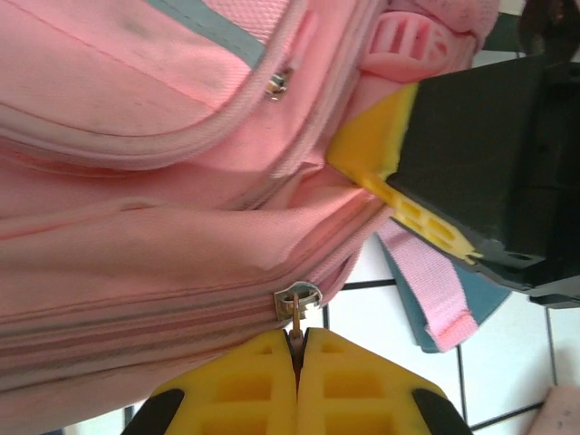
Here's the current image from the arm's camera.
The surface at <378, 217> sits 13 cm from the camera.
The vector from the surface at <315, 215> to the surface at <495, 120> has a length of 6 cm.
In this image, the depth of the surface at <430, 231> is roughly 13 cm.
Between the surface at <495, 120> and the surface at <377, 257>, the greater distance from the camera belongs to the surface at <377, 257>.
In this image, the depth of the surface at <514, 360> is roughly 26 cm.
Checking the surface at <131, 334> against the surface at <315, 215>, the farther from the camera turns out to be the surface at <315, 215>.
